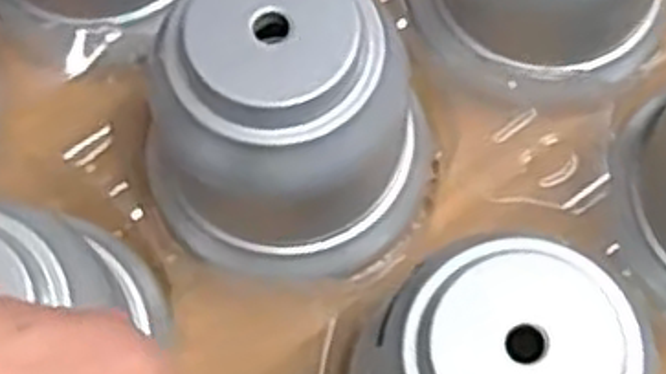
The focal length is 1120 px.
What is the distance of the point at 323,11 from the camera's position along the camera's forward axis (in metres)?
0.300

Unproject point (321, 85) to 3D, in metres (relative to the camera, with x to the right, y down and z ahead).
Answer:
(-0.003, -0.026, 0.293)

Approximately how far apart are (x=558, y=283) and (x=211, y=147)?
10.1 cm

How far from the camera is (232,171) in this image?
1.016 feet

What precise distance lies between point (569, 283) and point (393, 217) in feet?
0.303

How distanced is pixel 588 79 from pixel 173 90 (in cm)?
15.0

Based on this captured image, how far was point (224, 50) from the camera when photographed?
0.299 meters

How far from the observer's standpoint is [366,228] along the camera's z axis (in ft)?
1.150

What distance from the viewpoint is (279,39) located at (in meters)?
0.301

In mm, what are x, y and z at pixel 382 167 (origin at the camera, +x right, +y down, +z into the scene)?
(16, -6, 354)

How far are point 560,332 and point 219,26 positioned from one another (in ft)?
0.395

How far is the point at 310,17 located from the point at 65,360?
0.459 ft

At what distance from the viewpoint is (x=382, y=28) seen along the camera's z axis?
31.1 cm

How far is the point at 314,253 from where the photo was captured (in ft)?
1.146

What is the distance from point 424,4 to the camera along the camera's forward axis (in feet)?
1.263

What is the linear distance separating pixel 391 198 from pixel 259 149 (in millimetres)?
66

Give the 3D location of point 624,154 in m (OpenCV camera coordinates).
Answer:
(0.097, -0.011, 0.366)

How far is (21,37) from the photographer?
37.5 centimetres
